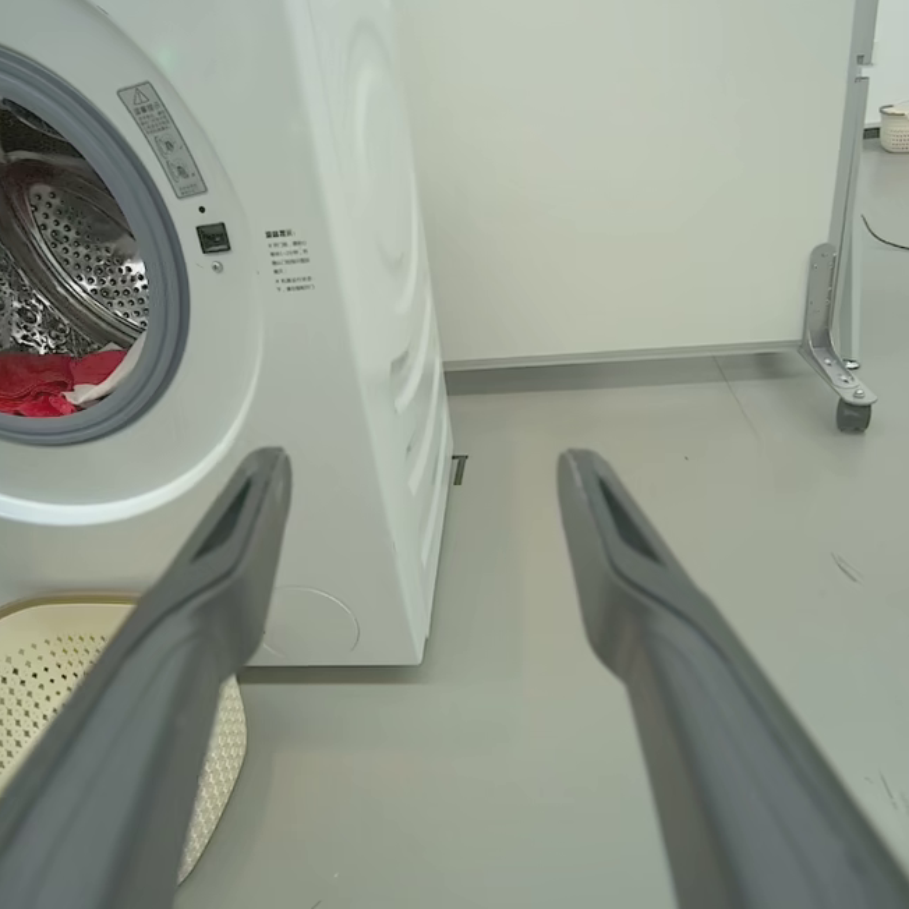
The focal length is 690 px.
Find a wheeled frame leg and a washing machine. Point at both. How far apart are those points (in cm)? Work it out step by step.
Wheeled frame leg: at (821, 356), depth ≈ 105.0 cm
Washing machine: at (66, 98), depth ≈ 45.5 cm
Difference in the image plane ≈ 87.0 cm
Depth difference = 105.0 - 45.5 = 59.5 cm
Straight-line distance = sqrt(difference in the image plane^2 + depth difference^2) = sqrt(87.0^2 + 59.5^2) = 105.4 cm
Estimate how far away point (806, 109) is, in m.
0.89
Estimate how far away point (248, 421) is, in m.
0.55
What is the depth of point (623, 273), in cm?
103.3
